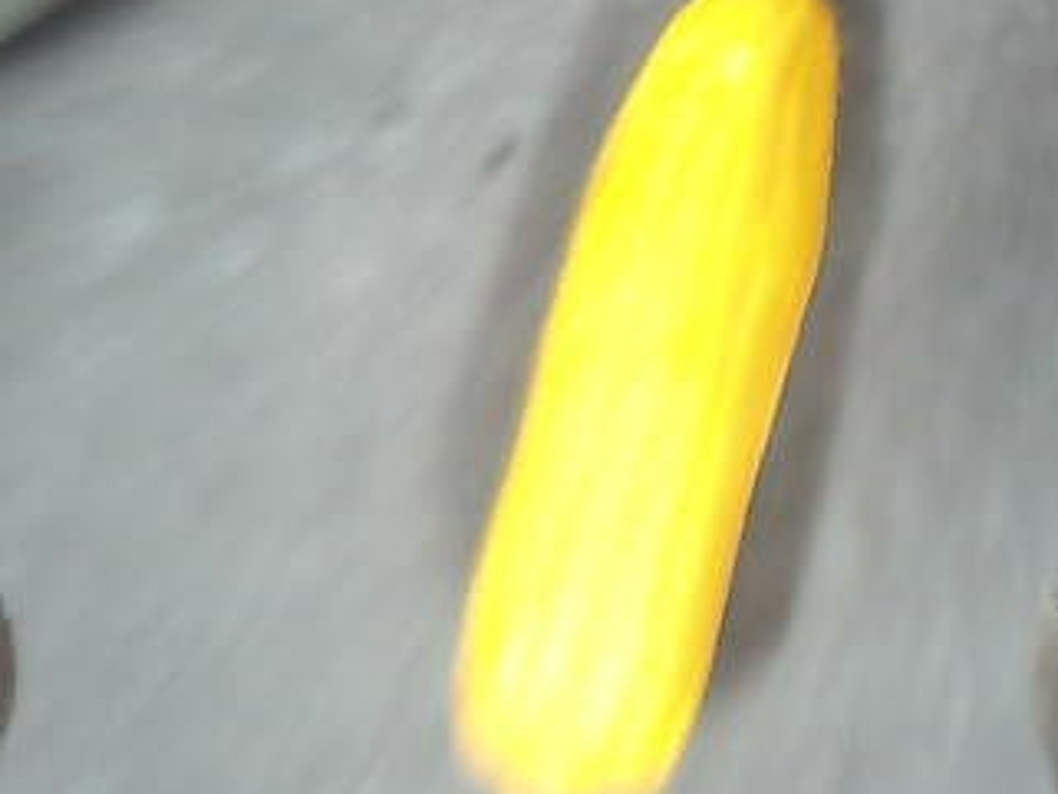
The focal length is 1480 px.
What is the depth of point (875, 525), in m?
0.253
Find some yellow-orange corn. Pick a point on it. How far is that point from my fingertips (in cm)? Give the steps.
Where the fingertips would meet: pixel (565, 707), depth ≈ 12.3 cm
Yellow-orange corn: pixel (670, 331), depth ≈ 23.1 cm
Ahead = object depth − fingertip depth = 23.1 − 12.3 = 10.8 cm
Right of the fingertips ≈ 1.7 cm
Down from the fingertips ≈ -3.3 cm
Straight-line distance = √(ahead² + right² + down²) = √(10.8² + 1.7² + (-3.3)²) = 11.4 cm
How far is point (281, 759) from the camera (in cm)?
27.7
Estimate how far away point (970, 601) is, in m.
0.247
